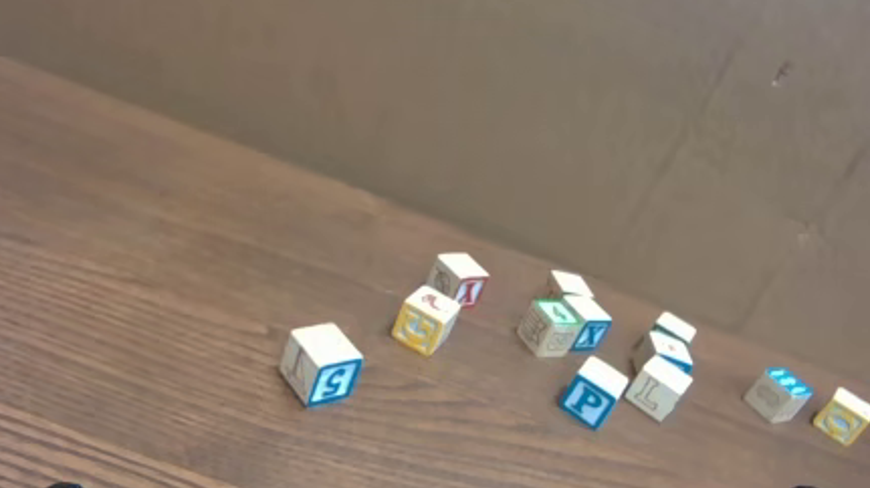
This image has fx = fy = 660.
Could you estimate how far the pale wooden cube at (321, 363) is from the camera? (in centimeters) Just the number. 34.0
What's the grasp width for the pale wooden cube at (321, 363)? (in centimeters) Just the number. 3.9
